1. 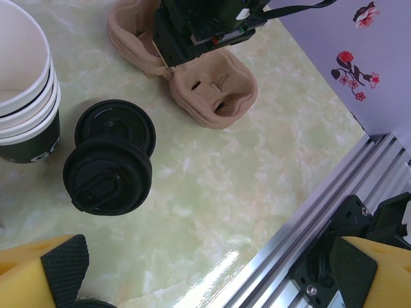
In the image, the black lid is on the left.
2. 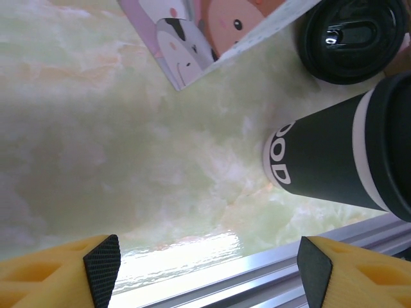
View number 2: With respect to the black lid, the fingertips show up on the left side of the frame.
